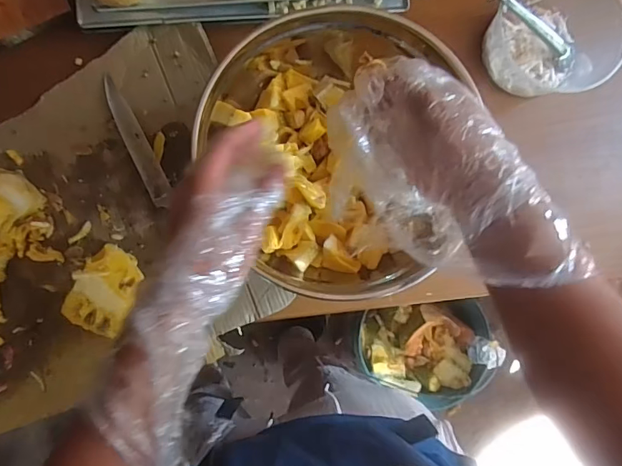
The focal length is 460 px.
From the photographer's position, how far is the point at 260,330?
1421 millimetres

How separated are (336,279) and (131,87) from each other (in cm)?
38.3

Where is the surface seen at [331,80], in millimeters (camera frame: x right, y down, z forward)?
(25, -193, 574)

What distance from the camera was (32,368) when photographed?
0.58 m

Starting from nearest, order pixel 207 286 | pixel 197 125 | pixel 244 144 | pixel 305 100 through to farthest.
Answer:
pixel 207 286, pixel 244 144, pixel 197 125, pixel 305 100

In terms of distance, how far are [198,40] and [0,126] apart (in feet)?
0.99

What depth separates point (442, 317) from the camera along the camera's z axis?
3.896 ft

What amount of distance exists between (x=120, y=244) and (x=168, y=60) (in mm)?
265

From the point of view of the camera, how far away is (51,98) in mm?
585

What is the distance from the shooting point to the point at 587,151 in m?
0.72

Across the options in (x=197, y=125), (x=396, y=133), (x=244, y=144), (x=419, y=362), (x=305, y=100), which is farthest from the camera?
(x=419, y=362)

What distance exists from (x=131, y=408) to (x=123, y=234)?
0.36 meters

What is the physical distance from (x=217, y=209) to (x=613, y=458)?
0.988 ft

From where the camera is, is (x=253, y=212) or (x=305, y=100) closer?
(x=253, y=212)

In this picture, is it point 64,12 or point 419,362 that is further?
point 419,362

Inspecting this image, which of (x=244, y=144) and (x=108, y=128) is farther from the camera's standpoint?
(x=108, y=128)

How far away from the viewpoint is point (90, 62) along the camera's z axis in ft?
1.95

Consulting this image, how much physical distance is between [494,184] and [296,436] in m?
0.26

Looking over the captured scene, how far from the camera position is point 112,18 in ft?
1.93

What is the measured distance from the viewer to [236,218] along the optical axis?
0.33 m

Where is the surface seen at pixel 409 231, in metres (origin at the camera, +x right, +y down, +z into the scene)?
(0.085, -0.002, 0.420)

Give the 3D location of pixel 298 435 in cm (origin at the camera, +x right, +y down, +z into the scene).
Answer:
(-1.2, 17.4, 40.7)

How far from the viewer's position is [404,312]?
116.7 centimetres
